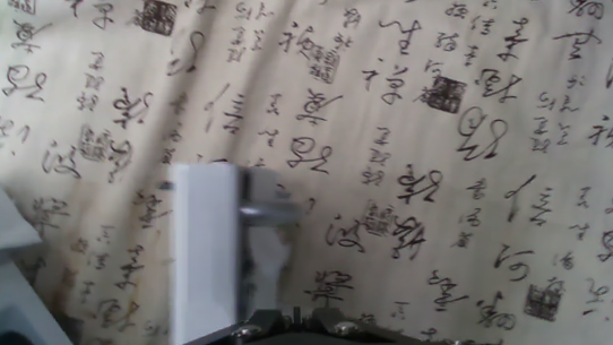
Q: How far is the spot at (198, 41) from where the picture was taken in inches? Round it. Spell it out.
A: Nineteen inches
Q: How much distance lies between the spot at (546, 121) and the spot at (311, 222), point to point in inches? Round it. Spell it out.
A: Ten inches
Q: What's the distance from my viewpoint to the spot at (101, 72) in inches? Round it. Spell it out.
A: Twenty inches
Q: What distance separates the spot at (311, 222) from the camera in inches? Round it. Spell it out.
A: Nineteen inches
